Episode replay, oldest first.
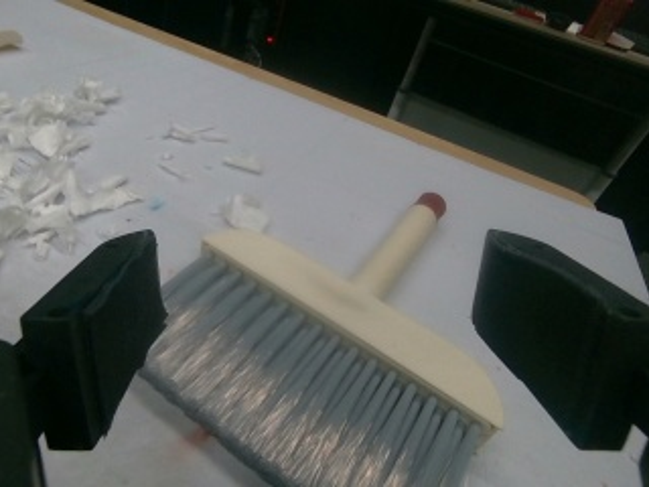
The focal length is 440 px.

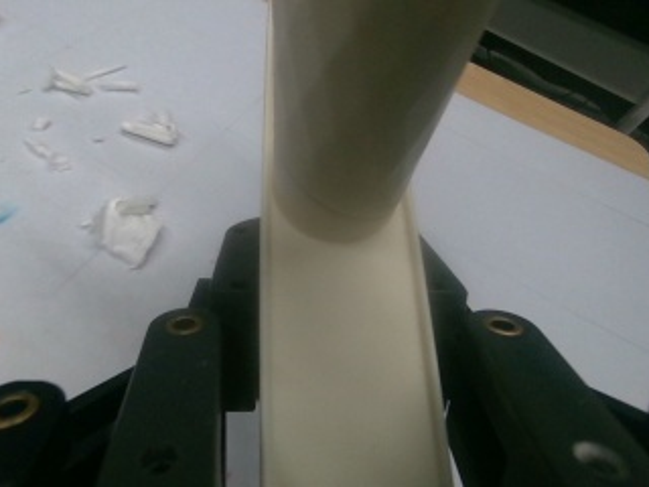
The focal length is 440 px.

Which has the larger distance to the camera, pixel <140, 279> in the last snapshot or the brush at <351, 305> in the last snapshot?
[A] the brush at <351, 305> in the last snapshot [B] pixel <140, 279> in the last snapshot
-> [B] pixel <140, 279> in the last snapshot
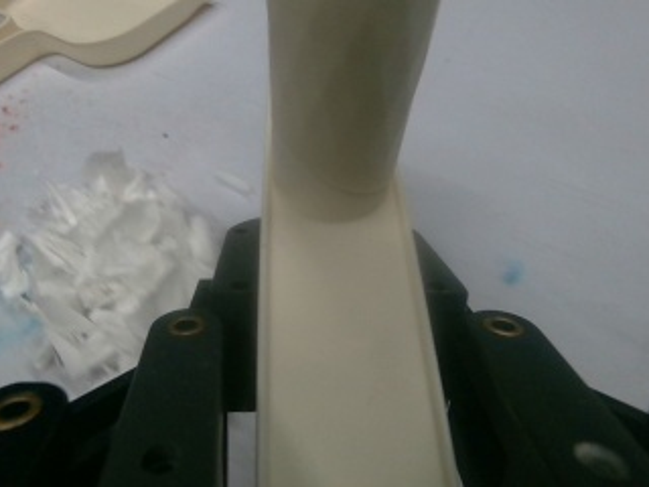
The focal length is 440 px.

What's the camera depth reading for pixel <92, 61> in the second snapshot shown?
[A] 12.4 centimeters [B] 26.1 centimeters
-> [B] 26.1 centimeters
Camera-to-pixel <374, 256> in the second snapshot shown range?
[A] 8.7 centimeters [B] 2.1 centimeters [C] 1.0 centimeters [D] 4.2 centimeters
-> [A] 8.7 centimeters
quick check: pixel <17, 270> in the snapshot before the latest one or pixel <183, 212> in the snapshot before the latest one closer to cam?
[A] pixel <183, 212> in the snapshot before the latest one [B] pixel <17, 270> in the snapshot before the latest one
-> [B] pixel <17, 270> in the snapshot before the latest one
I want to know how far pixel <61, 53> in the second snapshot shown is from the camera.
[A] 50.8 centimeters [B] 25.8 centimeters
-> [B] 25.8 centimeters
